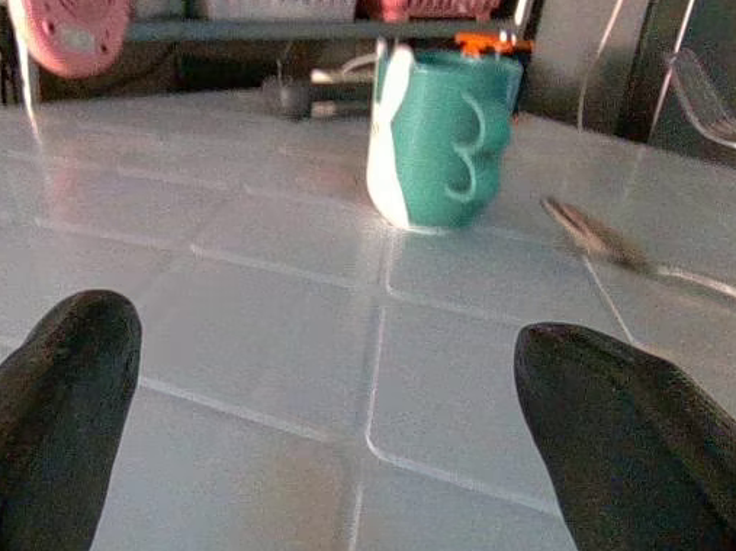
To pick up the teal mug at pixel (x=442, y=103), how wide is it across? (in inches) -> 3.0 in
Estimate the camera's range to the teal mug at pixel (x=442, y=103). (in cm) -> 30.3 cm
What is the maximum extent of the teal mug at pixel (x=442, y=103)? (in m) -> 0.114 m
